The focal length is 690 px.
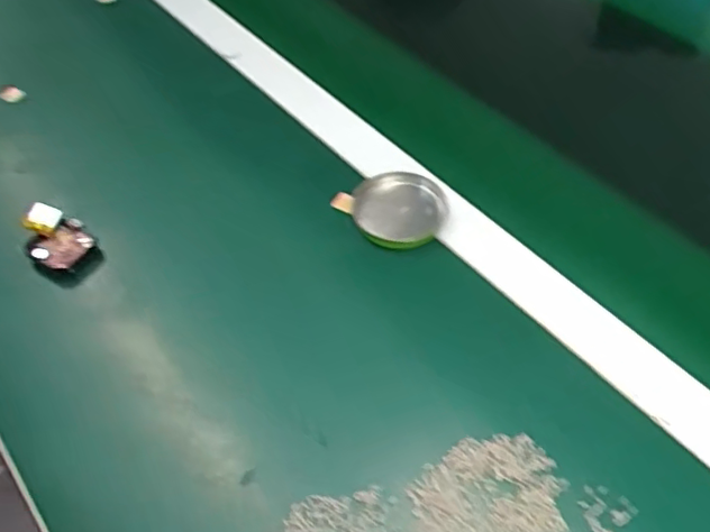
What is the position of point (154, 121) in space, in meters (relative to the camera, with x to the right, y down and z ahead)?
(-0.195, -0.140, 0.667)

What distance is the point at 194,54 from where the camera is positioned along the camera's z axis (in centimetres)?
60.2

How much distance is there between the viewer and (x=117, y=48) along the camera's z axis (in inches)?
25.10

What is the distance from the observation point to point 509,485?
0.369 meters

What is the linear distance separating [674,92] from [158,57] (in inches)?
26.92

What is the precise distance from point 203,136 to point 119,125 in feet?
0.325

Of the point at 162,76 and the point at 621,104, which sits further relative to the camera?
the point at 621,104

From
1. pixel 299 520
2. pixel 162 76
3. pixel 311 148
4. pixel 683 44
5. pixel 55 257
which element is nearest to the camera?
pixel 299 520

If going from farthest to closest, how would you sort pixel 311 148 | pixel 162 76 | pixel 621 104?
pixel 621 104, pixel 162 76, pixel 311 148

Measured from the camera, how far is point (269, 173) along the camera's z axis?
2.127ft

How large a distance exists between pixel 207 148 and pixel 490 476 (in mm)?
425

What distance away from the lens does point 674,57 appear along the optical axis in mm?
876

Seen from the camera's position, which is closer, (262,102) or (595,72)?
(262,102)

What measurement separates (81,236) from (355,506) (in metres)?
0.261

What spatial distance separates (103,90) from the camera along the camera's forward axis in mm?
667

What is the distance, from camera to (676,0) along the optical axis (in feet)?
2.602

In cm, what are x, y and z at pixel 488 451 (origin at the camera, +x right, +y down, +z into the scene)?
(7.3, 10.3, 37.9)

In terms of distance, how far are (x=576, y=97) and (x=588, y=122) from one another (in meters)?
0.057

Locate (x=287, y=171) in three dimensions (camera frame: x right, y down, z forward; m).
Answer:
(-0.062, -0.087, 0.628)

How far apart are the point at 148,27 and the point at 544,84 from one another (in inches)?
23.03

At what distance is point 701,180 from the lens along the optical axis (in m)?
1.040

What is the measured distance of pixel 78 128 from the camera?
0.703 metres

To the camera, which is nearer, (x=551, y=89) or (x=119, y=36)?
(x=119, y=36)
